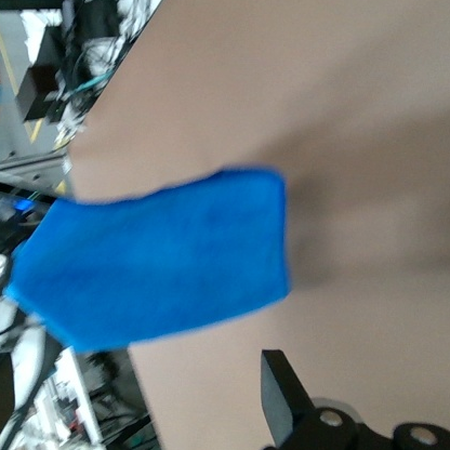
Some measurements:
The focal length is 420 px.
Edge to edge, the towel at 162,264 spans 11.4 centimetres.
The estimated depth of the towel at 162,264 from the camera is 33.2 centimetres.
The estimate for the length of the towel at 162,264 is 23.6 centimetres.
